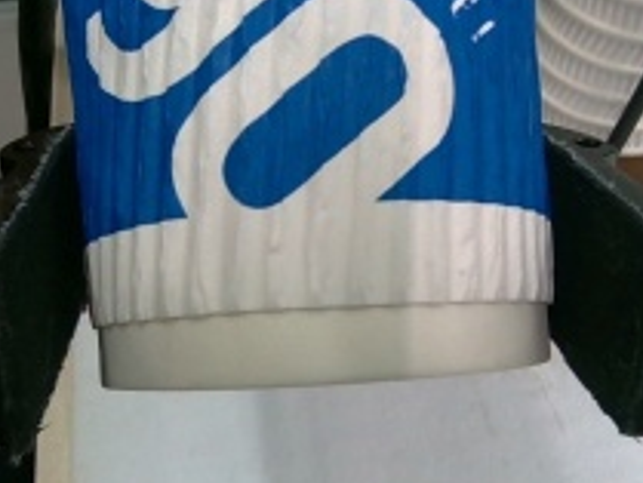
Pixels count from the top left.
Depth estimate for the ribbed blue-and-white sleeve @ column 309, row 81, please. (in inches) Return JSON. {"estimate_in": 3.0}
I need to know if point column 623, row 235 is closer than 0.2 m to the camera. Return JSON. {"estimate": true}
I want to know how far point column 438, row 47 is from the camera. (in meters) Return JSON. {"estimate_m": 0.080}
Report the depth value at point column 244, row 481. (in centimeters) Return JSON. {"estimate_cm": 22.1}
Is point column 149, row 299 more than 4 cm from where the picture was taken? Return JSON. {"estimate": true}
